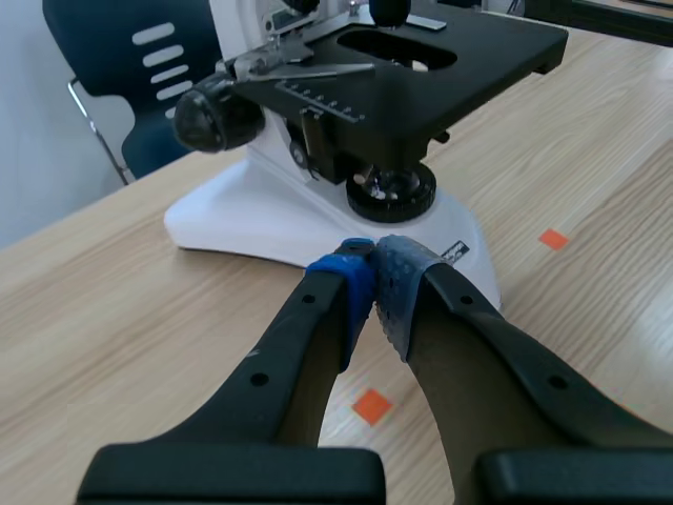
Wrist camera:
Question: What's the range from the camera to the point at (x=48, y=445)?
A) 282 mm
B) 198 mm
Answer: A)

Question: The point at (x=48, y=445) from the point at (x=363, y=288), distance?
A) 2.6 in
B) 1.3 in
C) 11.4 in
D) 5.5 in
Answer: C)

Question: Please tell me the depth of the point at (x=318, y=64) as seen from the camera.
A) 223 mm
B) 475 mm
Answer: A)

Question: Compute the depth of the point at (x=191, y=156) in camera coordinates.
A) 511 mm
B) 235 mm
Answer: A)

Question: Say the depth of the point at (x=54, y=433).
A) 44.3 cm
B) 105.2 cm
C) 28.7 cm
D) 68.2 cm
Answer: C)

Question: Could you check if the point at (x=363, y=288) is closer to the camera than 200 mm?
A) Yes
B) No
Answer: A)

